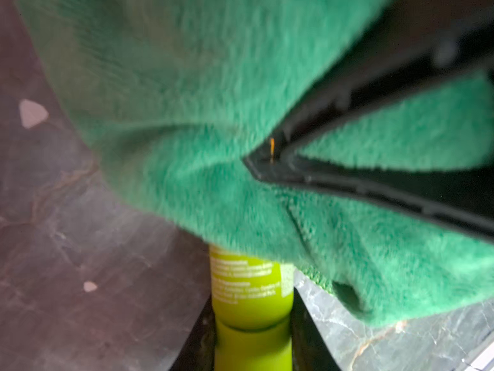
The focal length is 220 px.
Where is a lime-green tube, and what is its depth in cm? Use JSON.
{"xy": [252, 284], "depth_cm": 7.3}
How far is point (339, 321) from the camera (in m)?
0.114
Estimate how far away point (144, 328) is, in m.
0.092
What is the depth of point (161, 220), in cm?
8.9
